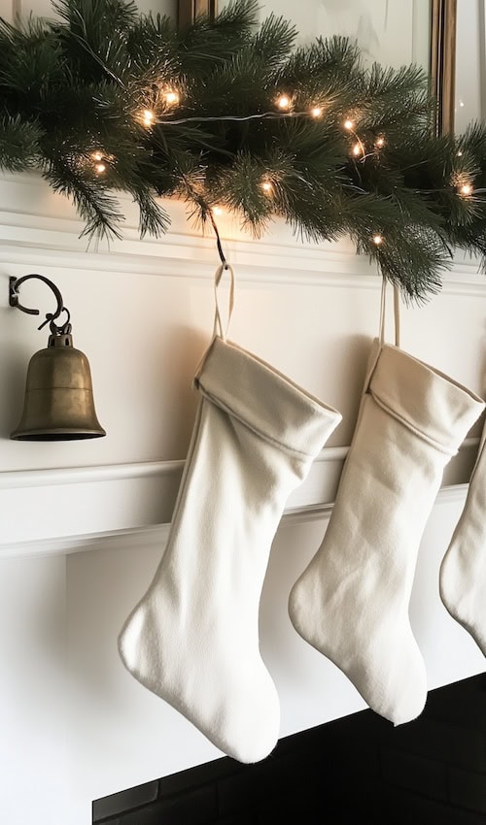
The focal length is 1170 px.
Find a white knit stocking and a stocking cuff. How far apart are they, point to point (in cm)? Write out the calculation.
White knit stocking: pixel (225, 551), depth ≈ 131.6 cm
Stocking cuff: pixel (264, 399), depth ≈ 130.3 cm
Difference in the image plane ≈ 17.7 cm
Depth difference = 131.6 - 130.3 = 1.3 cm
Straight-line distance = √(difference in the image plane² + depth difference²) = √(17.7² + 1.3²) = 17.7 cm
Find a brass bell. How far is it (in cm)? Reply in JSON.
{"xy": [57, 386], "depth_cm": 118.9}
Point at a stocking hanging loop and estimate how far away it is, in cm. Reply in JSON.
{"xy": [230, 300], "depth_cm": 135.5}
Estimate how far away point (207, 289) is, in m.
1.38
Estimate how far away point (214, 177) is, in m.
1.28
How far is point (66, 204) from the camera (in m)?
1.25
